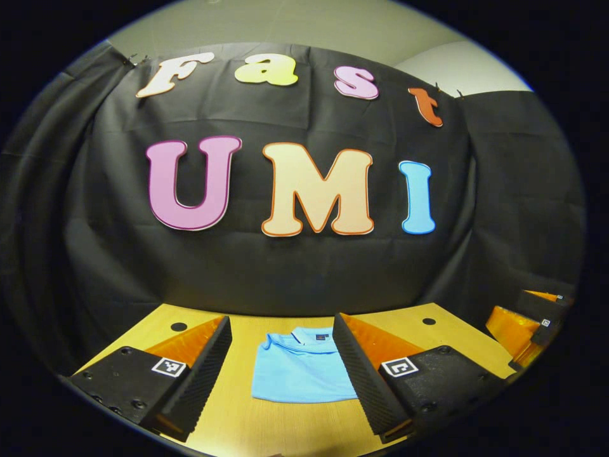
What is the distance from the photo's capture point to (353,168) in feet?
1.88

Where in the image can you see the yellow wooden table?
(259, 424)

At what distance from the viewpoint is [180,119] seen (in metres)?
0.48

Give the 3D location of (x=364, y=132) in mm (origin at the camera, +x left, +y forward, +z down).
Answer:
(-207, 588, -362)

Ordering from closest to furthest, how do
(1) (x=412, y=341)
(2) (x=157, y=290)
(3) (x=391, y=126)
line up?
(1) (x=412, y=341)
(2) (x=157, y=290)
(3) (x=391, y=126)

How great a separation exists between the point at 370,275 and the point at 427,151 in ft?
1.87

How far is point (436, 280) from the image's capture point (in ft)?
2.29

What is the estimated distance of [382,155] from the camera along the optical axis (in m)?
0.59

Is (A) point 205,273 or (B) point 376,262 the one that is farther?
(B) point 376,262

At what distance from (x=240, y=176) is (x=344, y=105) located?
1.533ft

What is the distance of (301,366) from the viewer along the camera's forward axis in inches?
13.95

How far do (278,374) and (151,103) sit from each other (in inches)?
40.67

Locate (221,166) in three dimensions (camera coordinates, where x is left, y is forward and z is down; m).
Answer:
(0.223, 0.494, -0.193)

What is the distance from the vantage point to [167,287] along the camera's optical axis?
524 mm

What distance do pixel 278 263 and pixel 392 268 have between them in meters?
0.38

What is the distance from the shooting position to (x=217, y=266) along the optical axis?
1.767ft

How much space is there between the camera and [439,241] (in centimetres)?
66.3

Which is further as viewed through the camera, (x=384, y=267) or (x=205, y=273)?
(x=384, y=267)

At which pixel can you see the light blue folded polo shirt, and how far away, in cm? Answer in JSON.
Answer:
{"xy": [304, 367], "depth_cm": 35.1}
